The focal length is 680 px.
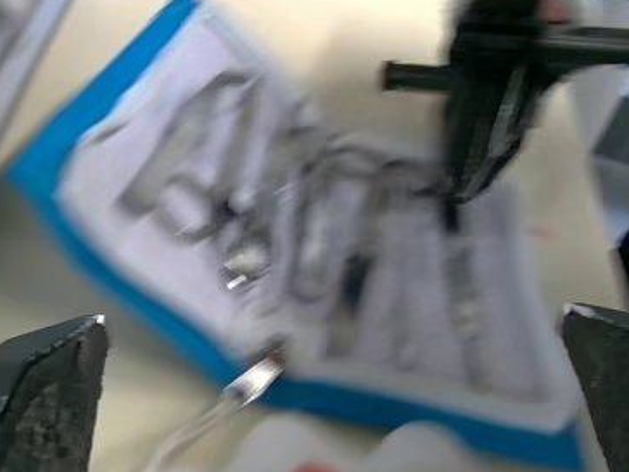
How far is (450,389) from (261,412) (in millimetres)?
58

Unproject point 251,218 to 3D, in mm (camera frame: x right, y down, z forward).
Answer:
(-22, -6, 233)

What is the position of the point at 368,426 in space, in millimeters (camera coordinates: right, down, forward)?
(15, 51, 181)

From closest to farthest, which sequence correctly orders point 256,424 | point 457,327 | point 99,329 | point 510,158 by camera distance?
point 99,329, point 256,424, point 457,327, point 510,158

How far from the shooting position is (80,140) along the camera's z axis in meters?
0.18

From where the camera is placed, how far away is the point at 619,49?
277 millimetres

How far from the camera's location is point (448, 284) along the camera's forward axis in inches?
9.56

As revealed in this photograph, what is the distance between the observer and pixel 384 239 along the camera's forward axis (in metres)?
0.26

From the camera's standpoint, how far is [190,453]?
0.533ft

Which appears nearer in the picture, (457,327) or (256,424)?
(256,424)

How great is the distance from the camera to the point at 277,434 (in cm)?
17.2

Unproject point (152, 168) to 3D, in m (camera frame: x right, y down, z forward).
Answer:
(-0.048, -0.020, 0.202)

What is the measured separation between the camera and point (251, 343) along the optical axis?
191mm

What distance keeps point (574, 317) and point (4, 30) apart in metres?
0.32

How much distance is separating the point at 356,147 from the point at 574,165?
0.391 ft

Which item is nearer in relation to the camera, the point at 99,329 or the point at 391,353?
the point at 99,329

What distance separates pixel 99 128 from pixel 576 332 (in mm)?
136

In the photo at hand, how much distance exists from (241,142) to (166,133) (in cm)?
4.4

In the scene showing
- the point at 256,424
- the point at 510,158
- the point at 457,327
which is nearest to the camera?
the point at 256,424

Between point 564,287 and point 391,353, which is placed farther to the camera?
point 564,287

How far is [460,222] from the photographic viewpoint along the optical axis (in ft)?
0.92

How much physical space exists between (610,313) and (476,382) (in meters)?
0.11

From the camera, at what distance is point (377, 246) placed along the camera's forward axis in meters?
0.25
